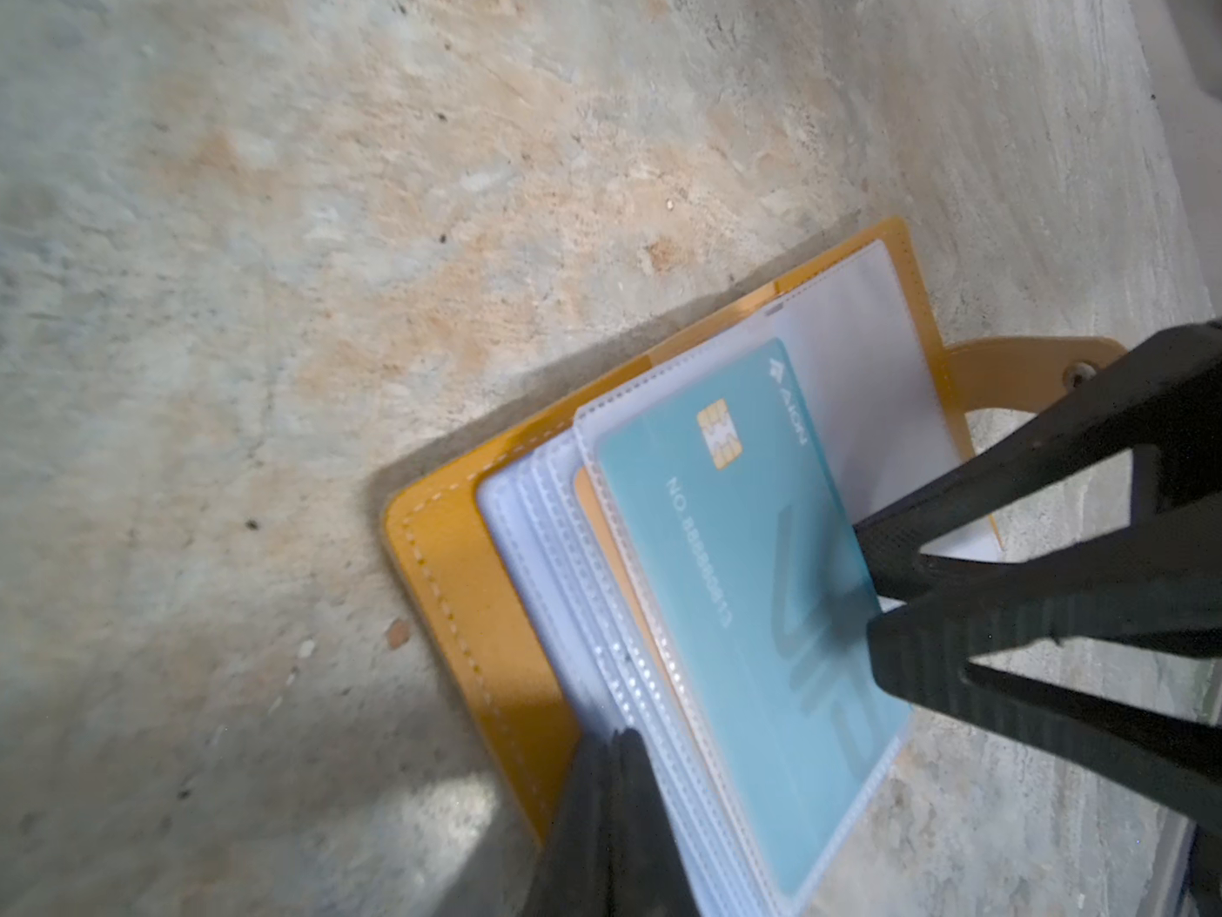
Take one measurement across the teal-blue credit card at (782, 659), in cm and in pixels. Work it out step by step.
Physical size ≈ 8.7 cm
Endpoints: (684, 390), (842, 824)
Size in the image = √((842 - 684)² + (824 - 390)²) = 462 px
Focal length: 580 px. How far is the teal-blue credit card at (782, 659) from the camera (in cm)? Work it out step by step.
Distance from the camera = focal length · physical size / size in the image = 580 · 8.7 / 462 = 10.9 cm
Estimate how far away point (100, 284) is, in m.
0.07
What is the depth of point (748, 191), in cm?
14.9
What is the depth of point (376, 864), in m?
0.08
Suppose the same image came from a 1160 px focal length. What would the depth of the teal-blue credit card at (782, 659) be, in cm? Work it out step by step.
Distance from the camera = focal length · physical size / size in the image = 1160 · 8.7 / 462 = 21.8 cm
